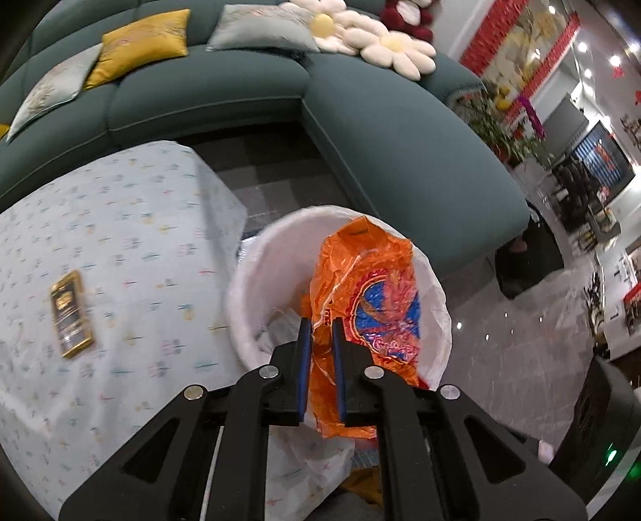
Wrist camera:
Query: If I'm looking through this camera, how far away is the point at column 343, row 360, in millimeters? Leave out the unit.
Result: 89
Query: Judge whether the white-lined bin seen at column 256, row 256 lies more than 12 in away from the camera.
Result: no
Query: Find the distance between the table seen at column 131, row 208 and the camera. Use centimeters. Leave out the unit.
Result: 25.3
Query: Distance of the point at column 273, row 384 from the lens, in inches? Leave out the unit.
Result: 2.8
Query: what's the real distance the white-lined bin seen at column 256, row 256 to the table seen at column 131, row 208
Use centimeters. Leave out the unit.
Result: 20.1
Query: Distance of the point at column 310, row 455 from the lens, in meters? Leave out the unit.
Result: 0.233
